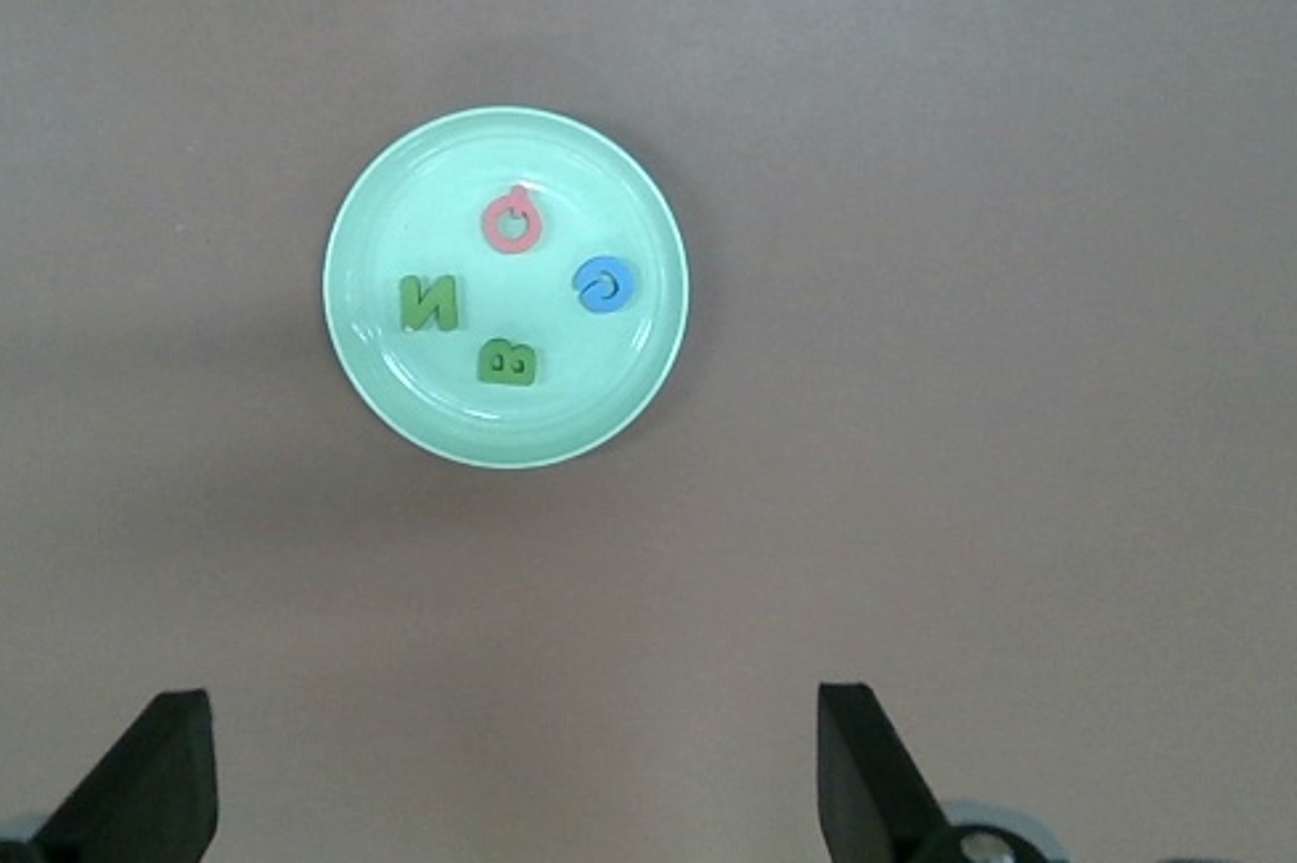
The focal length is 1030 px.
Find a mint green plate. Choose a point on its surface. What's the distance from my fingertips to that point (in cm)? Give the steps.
Where the fingertips would meet: pixel (515, 705), depth: about 16.4 cm
Mint green plate: pixel (504, 263), depth: about 57.5 cm
Ahead = object depth - fingertip depth = 57.5 - 16.4 = 41.1 cm
Right of the fingertips: about -3.3 cm
Down from the fingertips: about -9.8 cm
Straight-line distance = sqrt(ahead^2 + right^2 + down^2) = sqrt(41.1^2 + (-3.3)^2 + (-9.8)^2) = 42.4 cm
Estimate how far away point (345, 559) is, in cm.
61.1
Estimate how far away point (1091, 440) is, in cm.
58.9
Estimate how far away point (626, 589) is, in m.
0.61
